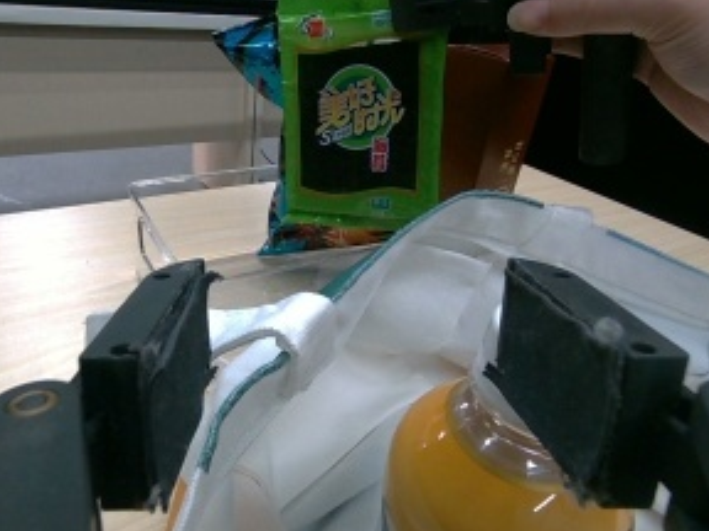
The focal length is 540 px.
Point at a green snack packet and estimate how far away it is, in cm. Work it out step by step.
Position in the image: (360, 72)
Opposite edges: (285, 87), (442, 99)
Apparent size = √((442 - 285)² + (99 - 87)²) = 157 px
Real size ≈ 9.9 cm
Distance = focal length · real size / apparent size = 540 · 9.9 / 157 = 34.1 cm
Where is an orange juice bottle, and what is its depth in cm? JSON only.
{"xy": [476, 497], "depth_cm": 12.1}
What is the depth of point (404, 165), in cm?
33.9
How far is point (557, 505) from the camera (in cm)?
11.8
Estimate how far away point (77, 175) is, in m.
2.218
